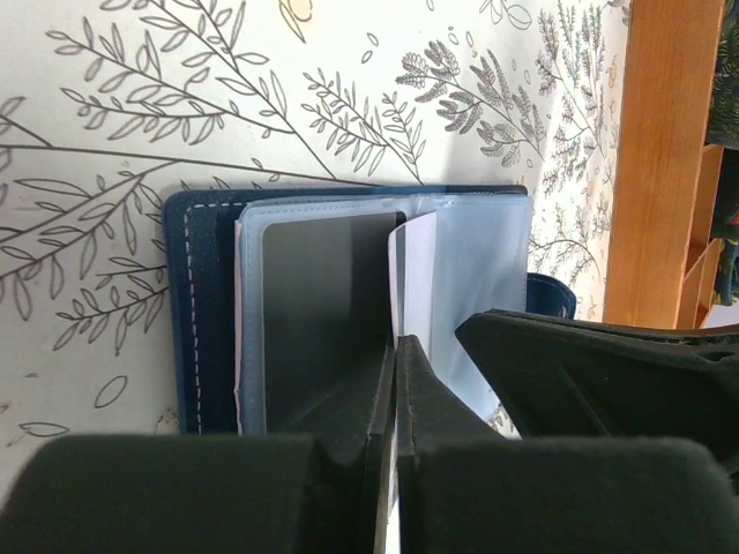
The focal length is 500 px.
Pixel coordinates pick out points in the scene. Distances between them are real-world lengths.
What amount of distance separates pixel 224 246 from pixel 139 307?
2.1 cm

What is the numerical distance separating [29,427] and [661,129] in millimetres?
334

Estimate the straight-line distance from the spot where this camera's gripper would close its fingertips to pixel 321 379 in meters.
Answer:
0.025

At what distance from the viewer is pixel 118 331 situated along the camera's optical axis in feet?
0.334

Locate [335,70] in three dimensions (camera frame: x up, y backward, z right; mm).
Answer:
(54, -130, -9)

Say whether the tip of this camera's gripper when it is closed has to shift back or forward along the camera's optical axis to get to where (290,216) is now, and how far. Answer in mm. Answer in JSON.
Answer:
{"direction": "back", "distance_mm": 28}

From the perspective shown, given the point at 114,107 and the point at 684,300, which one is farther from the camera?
the point at 684,300

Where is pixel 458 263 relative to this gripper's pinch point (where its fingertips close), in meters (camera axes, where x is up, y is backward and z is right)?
(0.025, -0.029, 0.024)

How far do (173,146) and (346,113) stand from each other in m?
0.050

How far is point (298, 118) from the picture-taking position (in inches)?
4.90

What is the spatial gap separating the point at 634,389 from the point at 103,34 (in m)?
0.158

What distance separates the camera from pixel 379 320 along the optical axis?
6.02 inches

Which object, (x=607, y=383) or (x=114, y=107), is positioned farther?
(x=607, y=383)

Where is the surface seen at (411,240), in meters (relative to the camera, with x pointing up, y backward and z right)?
(0.011, -0.154, 0.013)

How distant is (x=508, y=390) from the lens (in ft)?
0.556

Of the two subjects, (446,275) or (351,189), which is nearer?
(351,189)

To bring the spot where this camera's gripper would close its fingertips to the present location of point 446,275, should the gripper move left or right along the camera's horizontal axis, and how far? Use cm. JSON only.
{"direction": "right", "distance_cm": 1.9}

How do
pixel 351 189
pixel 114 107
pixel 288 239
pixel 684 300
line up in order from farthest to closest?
pixel 684 300 > pixel 351 189 > pixel 288 239 > pixel 114 107

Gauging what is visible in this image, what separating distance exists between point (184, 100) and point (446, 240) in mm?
97

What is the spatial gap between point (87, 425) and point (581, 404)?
0.134 metres

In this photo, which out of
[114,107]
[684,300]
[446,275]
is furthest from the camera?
[684,300]

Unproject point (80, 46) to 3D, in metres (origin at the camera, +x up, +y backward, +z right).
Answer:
(0.040, -0.089, -0.049)

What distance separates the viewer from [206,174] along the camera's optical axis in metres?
0.109

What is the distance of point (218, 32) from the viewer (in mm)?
106

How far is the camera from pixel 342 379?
0.146 meters

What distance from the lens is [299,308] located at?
127 mm

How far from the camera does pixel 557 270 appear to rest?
27.1 cm
